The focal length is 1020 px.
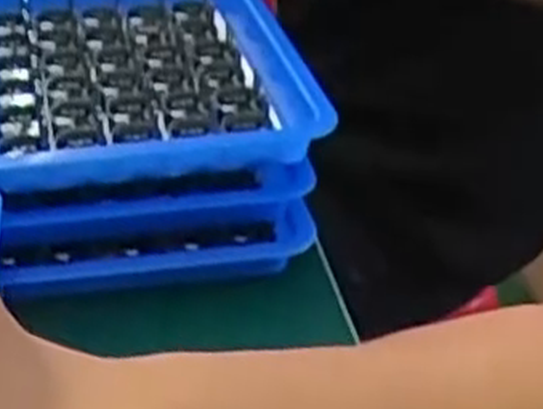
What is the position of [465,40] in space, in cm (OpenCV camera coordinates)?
(18.8, -15.8, 99.6)

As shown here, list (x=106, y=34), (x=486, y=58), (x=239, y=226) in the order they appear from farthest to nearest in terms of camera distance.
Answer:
(x=486, y=58), (x=106, y=34), (x=239, y=226)

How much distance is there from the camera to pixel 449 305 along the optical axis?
957mm

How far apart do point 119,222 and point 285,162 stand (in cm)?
8.4

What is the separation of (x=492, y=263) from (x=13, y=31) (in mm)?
534

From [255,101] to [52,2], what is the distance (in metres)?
0.156

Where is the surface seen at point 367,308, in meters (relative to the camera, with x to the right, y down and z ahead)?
(0.087, 0.094, 0.928)

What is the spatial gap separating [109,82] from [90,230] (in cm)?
8.7

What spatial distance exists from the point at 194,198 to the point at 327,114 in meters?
0.074

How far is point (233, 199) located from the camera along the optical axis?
484 mm

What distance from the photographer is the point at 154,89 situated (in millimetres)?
518

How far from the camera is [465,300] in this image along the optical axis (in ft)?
3.178

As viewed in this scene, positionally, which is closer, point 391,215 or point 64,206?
point 64,206

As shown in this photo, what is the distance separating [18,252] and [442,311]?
55.0 cm

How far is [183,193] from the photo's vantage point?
493 mm

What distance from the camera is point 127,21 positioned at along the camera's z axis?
586 millimetres

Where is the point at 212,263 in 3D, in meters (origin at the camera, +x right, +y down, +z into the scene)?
(-0.029, 0.029, 0.497)

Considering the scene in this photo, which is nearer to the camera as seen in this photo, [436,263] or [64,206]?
[64,206]

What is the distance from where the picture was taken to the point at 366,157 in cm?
84.9

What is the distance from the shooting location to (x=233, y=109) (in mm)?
503

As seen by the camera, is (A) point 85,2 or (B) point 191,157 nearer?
(B) point 191,157

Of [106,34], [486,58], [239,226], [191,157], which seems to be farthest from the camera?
[486,58]

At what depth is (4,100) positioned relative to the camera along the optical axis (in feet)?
1.648
